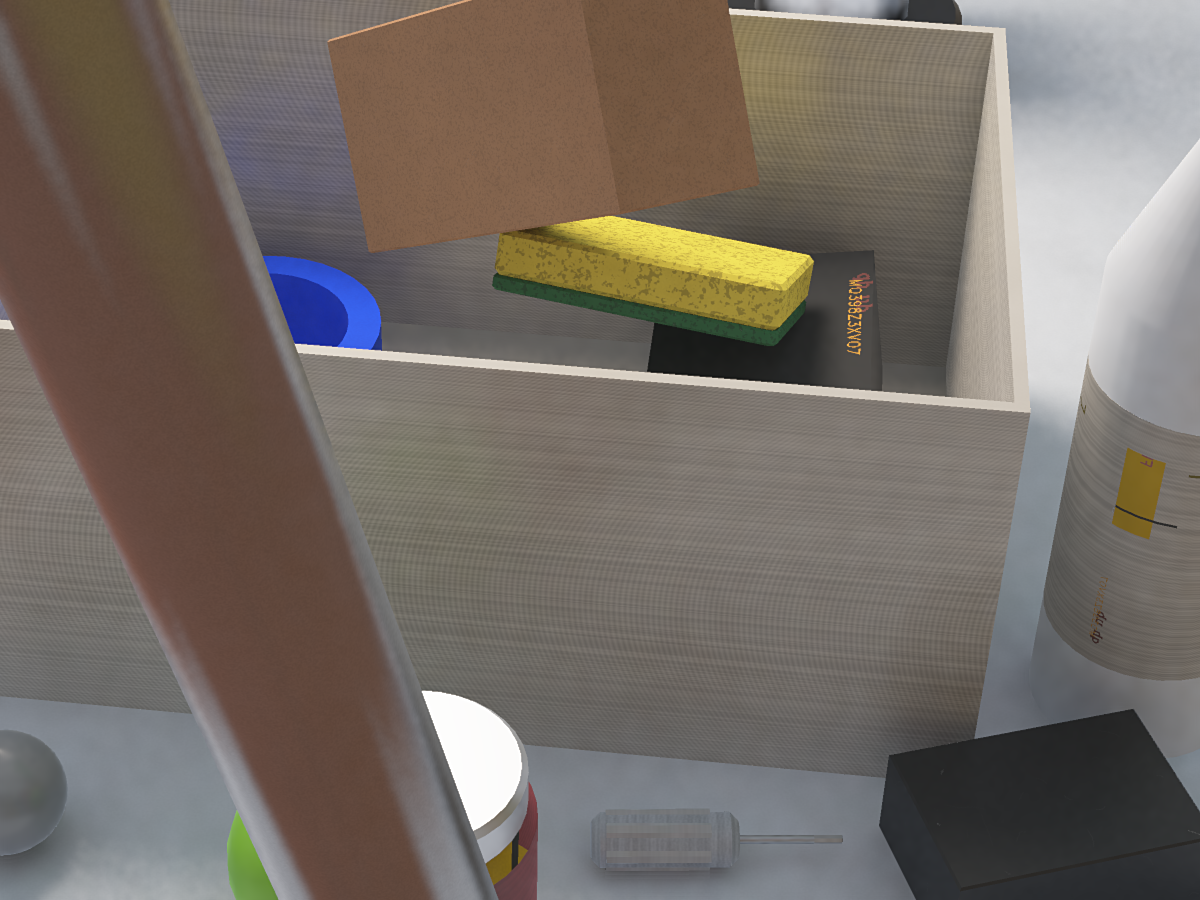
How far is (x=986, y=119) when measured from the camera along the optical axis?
952 millimetres

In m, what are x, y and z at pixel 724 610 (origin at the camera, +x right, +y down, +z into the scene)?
(0.043, 0.056, 0.818)

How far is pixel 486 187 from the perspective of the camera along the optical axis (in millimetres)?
845

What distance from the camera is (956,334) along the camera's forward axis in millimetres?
1012

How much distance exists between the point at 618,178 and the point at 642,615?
0.15 m

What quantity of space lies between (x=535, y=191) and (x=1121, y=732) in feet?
0.92

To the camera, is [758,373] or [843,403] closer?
[843,403]

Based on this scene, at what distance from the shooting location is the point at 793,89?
38.51 inches

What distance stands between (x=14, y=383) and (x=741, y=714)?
0.28 meters

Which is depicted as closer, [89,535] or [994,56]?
[89,535]

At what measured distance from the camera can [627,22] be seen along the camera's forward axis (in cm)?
79.6

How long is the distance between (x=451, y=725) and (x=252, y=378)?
10.24 inches

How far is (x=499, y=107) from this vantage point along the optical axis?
829 millimetres

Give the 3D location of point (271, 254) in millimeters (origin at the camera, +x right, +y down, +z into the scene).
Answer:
(-147, -87, 1056)

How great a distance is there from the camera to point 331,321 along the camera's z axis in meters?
1.02

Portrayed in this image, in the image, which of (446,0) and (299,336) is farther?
(299,336)

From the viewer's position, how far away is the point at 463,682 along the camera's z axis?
852mm
